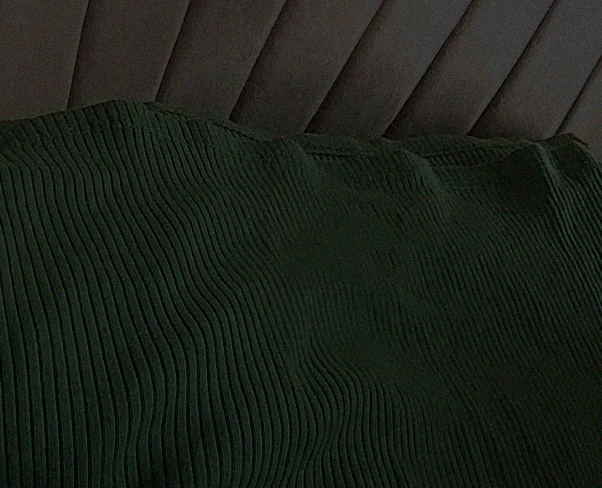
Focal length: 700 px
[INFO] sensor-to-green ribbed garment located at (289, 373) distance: 17.8 cm.
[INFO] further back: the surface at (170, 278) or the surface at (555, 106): The surface at (555, 106).
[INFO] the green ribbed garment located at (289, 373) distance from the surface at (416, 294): 6.6 cm.
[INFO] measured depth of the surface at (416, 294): 22.6 cm.
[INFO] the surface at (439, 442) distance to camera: 19.2 cm.
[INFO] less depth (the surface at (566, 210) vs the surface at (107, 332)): The surface at (107, 332).
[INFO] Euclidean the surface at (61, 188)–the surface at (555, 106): 28.3 cm.
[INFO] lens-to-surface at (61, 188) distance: 17.3 cm.
